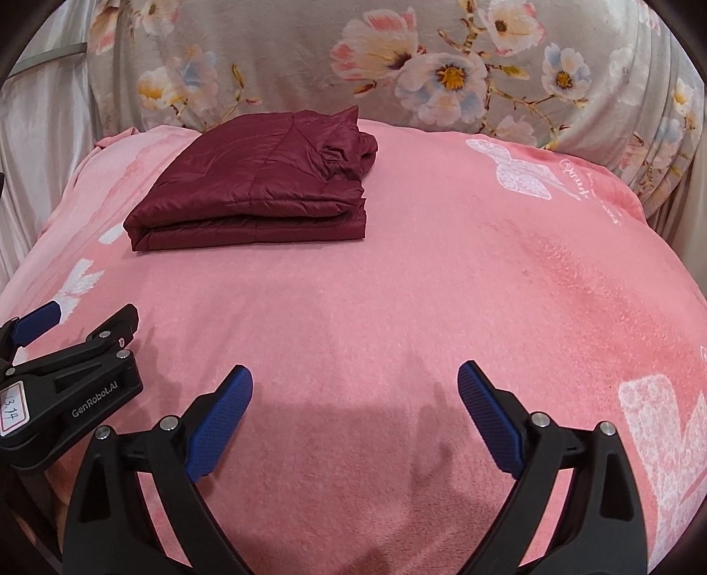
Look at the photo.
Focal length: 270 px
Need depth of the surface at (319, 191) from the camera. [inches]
8.1
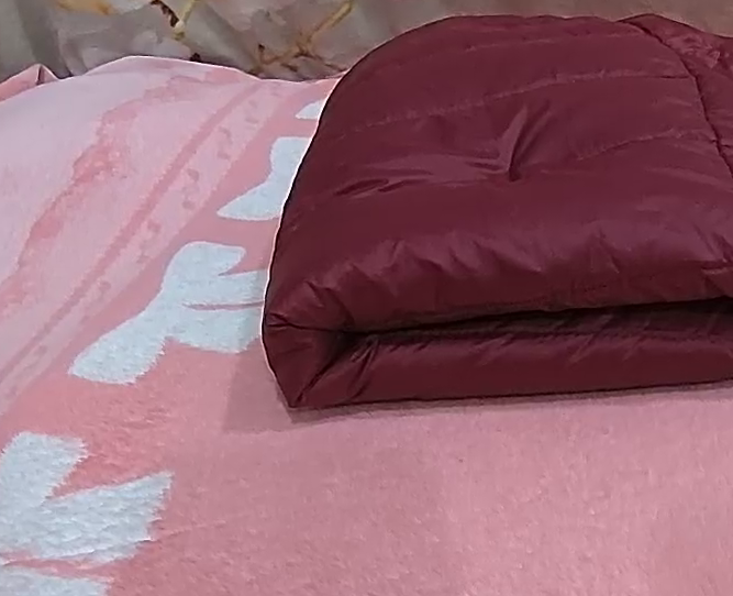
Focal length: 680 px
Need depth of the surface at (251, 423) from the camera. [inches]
8.8
